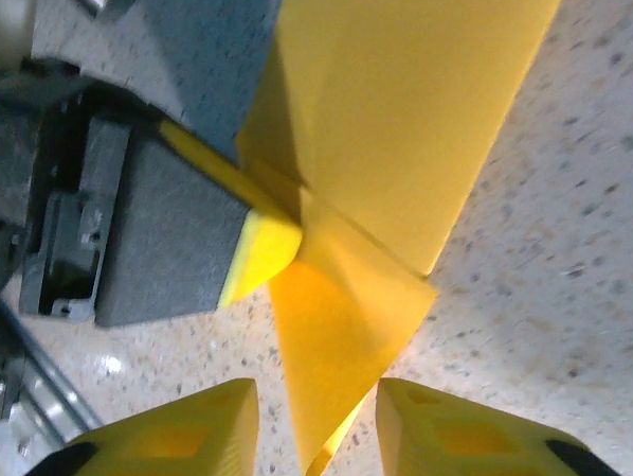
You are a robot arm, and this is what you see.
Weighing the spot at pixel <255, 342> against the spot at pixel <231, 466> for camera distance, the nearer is the spot at pixel <231, 466>.
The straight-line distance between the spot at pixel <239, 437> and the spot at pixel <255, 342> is 10.2cm.
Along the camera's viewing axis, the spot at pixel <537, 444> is 6.2cm out.
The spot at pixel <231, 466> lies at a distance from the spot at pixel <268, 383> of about 10.7cm.
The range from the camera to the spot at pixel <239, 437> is 7.2cm.
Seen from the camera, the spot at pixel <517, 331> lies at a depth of 11.9cm.
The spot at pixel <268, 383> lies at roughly 17.0cm from the camera.
